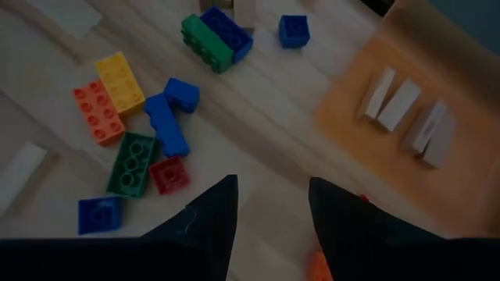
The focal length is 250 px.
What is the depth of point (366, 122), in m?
0.319
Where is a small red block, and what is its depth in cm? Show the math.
Pixel: (167, 171)
Edge pixels: (154, 181), (184, 169)
Size in pixels = sqrt((184 - 154)^2 + (181 - 169)^2) = 32 px
Physical size: about 3.2 cm
Distance = focal length * physical size / size in pixels = 250 * 3.2 / 32 = 25.0 cm
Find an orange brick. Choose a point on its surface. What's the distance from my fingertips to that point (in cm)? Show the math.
Where the fingertips would meet: pixel (276, 184), depth: about 10.9 cm
Orange brick: pixel (106, 127), depth: about 25.8 cm
Forward = object depth - fingertip depth = 25.8 - 10.9 = 14.9 cm
Right of the fingertips: about -16.0 cm
Down from the fingertips: about -3.3 cm
Distance = sqrt(forward^2 + right^2 + down^2) = sqrt(14.9^2 + (-16.0)^2 + (-3.3)^2) = 22.1 cm
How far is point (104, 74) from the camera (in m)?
0.266
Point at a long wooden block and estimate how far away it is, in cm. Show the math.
Pixel: (405, 97)
Edge pixels: (391, 99), (407, 110)
Size in pixels = sqrt((407 - 391)^2 + (110 - 99)^2) = 19 px
Physical size: about 2.5 cm
Distance = focal length * physical size / size in pixels = 250 * 2.5 / 19 = 32.9 cm
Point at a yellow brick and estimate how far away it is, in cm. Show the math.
Pixel: (123, 90)
Edge pixels: (107, 57), (133, 111)
Size in pixels = sqrt((133 - 107)^2 + (111 - 57)^2) = 60 px
Physical size: about 6.7 cm
Distance = focal length * physical size / size in pixels = 250 * 6.7 / 60 = 27.9 cm
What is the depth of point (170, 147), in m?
0.250
